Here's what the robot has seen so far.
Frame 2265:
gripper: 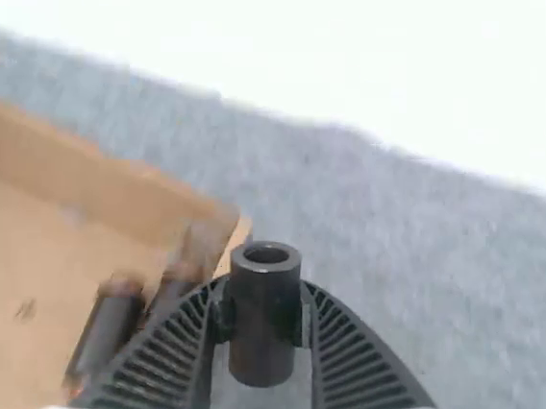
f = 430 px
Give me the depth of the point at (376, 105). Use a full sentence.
The distance from the camera to the point at (376, 105) is 35.0cm.

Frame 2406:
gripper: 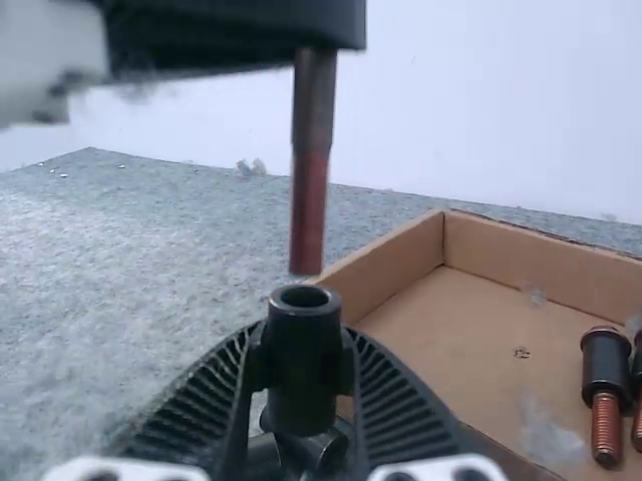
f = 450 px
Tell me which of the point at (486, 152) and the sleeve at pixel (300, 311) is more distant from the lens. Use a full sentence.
Between the point at (486, 152) and the sleeve at pixel (300, 311), the greater distance from the camera belongs to the point at (486, 152).

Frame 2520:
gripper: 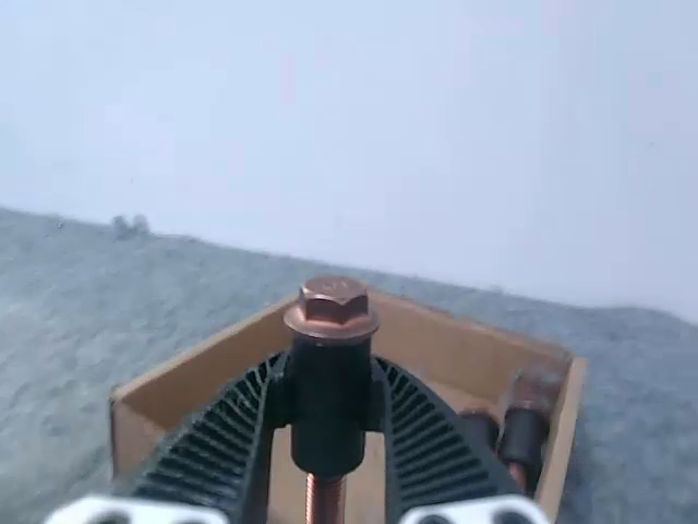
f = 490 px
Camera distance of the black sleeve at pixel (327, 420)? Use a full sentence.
The black sleeve at pixel (327, 420) lies at roughly 11.4cm from the camera.

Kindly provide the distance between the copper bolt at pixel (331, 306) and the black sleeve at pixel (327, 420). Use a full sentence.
The direct distance between the copper bolt at pixel (331, 306) and the black sleeve at pixel (327, 420) works out to 2.8cm.

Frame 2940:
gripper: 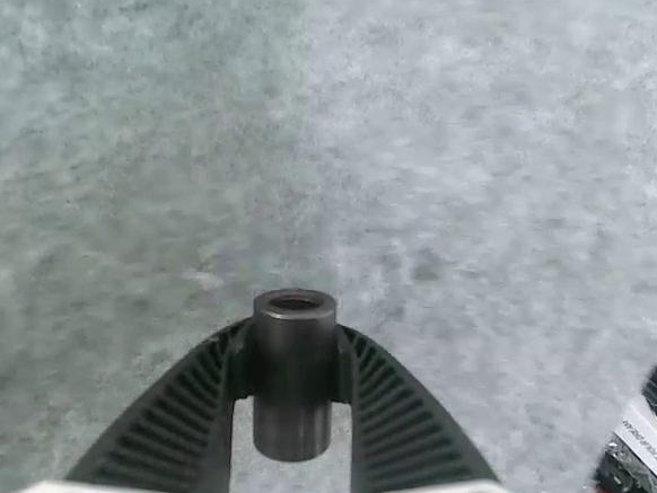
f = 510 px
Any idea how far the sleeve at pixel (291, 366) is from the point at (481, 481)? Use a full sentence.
The sleeve at pixel (291, 366) and the point at (481, 481) are 4.8cm apart.

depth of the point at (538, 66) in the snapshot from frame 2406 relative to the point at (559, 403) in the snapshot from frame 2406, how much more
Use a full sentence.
The difference in camera distance, the point at (538, 66) in the snapshot from frame 2406 minus the point at (559, 403) in the snapshot from frame 2406, is 15.9cm.

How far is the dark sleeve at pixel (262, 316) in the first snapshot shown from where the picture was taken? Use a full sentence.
Looking through the camera, the dark sleeve at pixel (262, 316) in the first snapshot shown is about 11.1cm away.

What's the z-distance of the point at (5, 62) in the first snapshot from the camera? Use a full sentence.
The point at (5, 62) in the first snapshot lies at roughly 30.1cm from the camera.

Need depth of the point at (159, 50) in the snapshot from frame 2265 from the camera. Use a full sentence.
From the lens, the point at (159, 50) in the snapshot from frame 2265 is about 33.2cm away.

